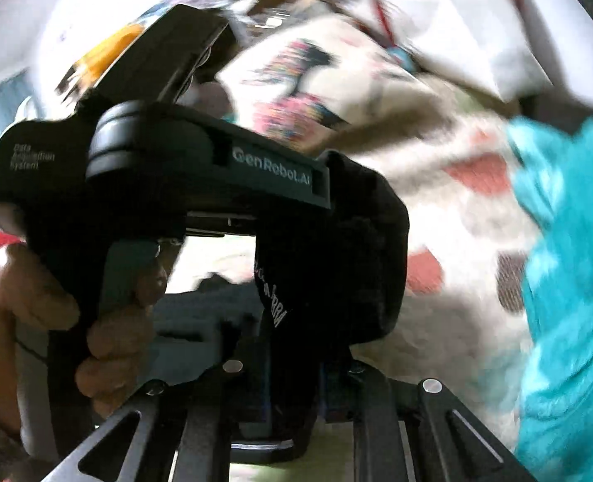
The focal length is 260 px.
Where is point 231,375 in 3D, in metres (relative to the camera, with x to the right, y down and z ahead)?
(-0.022, 0.045, 0.075)

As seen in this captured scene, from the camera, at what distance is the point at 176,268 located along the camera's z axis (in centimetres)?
40.8

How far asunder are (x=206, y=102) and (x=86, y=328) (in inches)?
36.30

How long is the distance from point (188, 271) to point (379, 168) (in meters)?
0.35

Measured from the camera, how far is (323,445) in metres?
0.15

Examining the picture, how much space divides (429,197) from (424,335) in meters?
0.18

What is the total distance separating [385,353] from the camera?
7.85 inches

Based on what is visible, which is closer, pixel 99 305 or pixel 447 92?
pixel 99 305

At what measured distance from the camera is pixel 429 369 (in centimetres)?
17.2

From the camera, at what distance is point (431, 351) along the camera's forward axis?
7.19 inches

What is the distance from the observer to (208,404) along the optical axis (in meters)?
0.06

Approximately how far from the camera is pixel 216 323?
0.809ft

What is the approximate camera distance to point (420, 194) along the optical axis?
30.5 centimetres

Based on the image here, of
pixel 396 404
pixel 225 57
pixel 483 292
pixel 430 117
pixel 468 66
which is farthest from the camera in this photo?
pixel 225 57

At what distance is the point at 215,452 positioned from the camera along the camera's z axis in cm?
4.4

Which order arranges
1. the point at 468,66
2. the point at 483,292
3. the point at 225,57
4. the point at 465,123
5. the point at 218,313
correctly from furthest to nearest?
the point at 225,57 → the point at 465,123 → the point at 468,66 → the point at 218,313 → the point at 483,292

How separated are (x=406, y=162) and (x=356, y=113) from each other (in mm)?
113

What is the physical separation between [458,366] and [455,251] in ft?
0.42

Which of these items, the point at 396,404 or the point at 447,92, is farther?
the point at 447,92

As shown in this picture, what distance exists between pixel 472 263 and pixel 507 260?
4.3cm

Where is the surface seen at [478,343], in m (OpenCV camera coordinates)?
(0.159, 0.087, 0.167)

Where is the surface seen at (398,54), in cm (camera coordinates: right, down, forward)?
(23.8, -43.5, 44.0)

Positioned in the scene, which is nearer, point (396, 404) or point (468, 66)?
point (396, 404)
